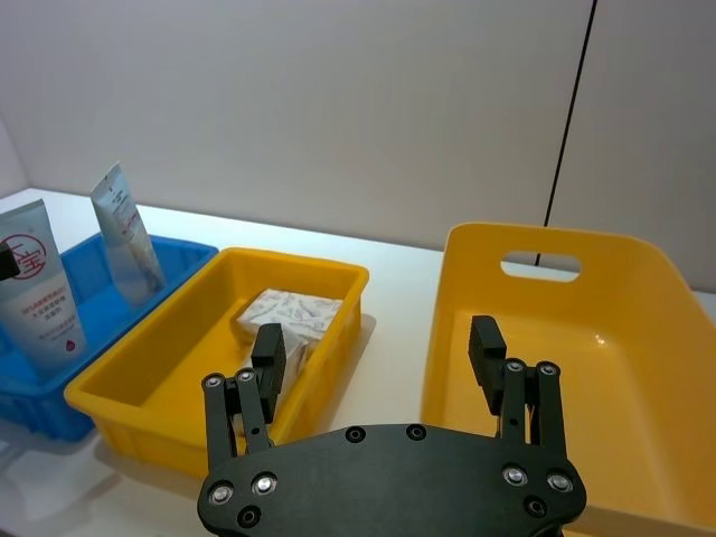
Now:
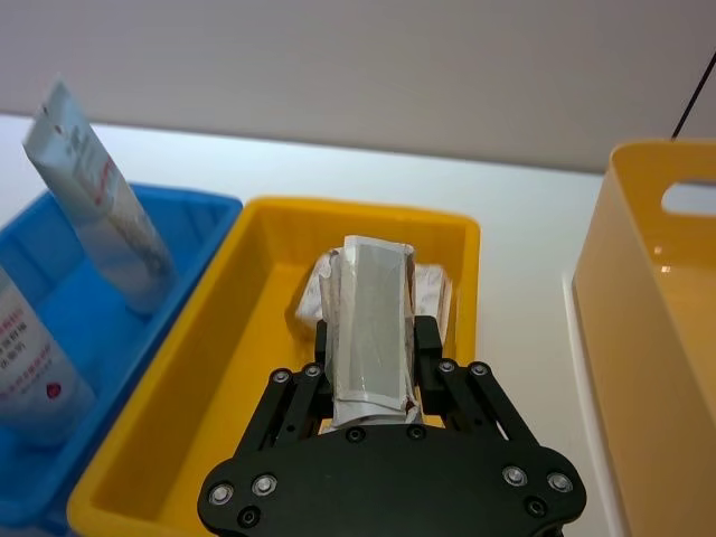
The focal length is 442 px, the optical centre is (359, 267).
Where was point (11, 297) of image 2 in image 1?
[61, 278]
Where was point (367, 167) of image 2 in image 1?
[323, 243]
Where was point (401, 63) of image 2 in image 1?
[346, 172]
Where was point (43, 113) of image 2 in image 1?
[104, 179]
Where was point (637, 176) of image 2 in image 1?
[480, 247]
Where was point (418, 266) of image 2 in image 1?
[328, 299]
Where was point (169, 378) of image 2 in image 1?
[143, 339]
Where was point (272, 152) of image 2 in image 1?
[258, 229]
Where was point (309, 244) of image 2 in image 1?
[260, 282]
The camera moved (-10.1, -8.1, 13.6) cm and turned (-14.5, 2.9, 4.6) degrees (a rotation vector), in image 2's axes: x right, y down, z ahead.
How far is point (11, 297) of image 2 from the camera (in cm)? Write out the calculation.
Same point in image 1: (61, 278)
Lens distortion: small
Without the rotation = (61, 278) rotated by (14.5, -2.9, -4.6) degrees = (18, 189)
Shift in y = 189 - 297 = -108 px
Pixels from centre = 189 - 267 = -78 px
Depth = (focal length * move down - pixels from centre * move ahead) / shift = (442 * (-8.1) - (-78) * 13.6) / (-108) = (-3580.2 - (-1060.8)) / (-108) = -2519.4 / (-108) = 23.3 cm
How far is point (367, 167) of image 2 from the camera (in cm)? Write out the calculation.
Same point in image 1: (323, 243)
Lens distortion: small
Without the rotation = (323, 243) rotated by (14.5, -2.9, -4.6) degrees = (291, 130)
Shift in x = 291 - 367 = -76 px
Pixels from centre = 291 - 359 = -68 px
Depth = (focal length * move right - pixels from centre * move ahead) / shift = (442 * (-10.1) - (-68) * 13.6) / (-76) = (-4464.2 - (-924.8)) / (-76) = -3539.4 / (-76) = 46.6 cm
